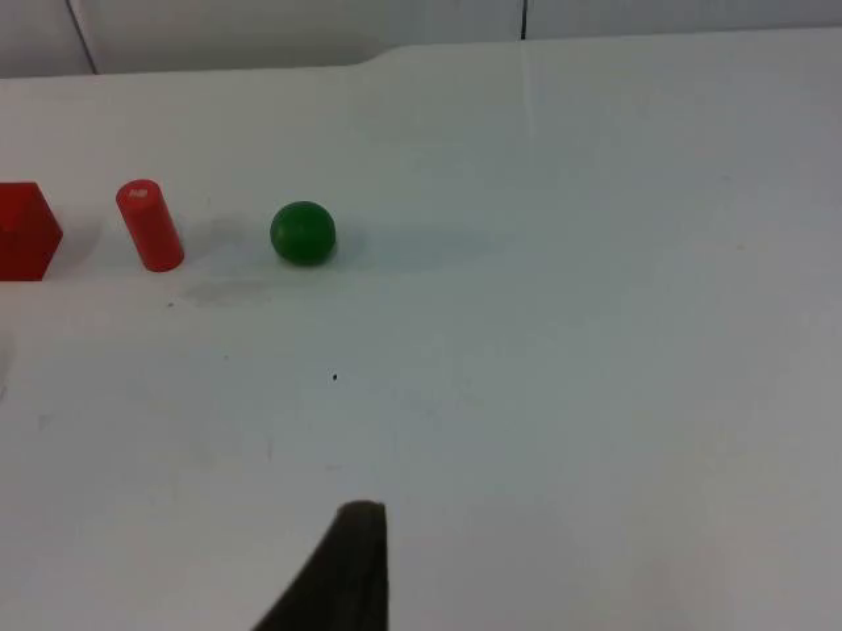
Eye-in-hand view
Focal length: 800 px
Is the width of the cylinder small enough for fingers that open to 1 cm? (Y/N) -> N.
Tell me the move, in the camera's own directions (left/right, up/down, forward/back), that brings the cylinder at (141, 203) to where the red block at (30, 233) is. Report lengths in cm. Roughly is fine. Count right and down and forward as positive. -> [-8, 2, 3]
